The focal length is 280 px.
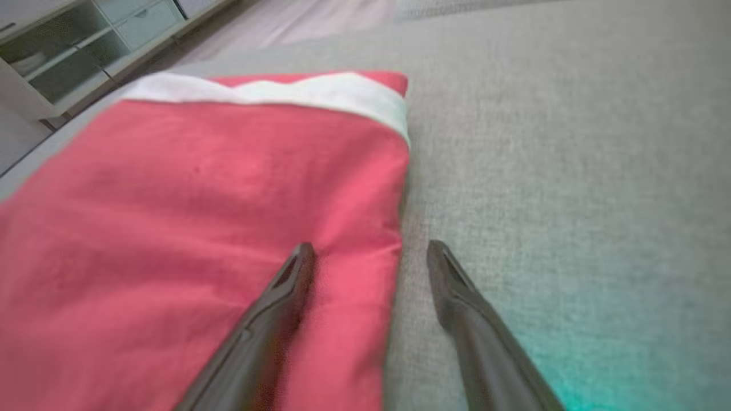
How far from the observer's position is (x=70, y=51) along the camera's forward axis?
4.427ft

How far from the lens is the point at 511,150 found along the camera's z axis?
0.398 feet

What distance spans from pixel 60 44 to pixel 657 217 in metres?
2.260

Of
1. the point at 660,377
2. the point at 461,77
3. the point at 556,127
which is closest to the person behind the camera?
the point at 660,377

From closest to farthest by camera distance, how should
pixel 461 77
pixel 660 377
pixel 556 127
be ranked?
pixel 660 377 → pixel 556 127 → pixel 461 77

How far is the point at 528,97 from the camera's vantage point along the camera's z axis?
140 mm

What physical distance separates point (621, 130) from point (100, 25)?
7.486 feet

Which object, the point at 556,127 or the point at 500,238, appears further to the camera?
the point at 556,127

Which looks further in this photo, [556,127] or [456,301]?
[556,127]

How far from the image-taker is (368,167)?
0.107 m

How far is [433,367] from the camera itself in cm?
8.4

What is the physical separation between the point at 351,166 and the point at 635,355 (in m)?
0.102

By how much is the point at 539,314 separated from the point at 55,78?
7.193 ft

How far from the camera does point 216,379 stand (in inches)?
2.38

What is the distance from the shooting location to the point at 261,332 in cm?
7.1

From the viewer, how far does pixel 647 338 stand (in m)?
0.072

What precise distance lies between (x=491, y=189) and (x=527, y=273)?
0.122 feet

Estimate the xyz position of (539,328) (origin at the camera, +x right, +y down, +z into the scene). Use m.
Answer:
(0.051, 0.029, 0.081)

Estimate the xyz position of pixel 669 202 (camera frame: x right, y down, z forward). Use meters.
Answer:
(0.103, -0.009, 0.091)

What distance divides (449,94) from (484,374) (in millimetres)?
148

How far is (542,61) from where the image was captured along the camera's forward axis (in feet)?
0.522

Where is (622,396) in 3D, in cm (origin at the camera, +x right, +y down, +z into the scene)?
(6.5, 4.2, 6.7)

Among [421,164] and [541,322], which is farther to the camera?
[421,164]
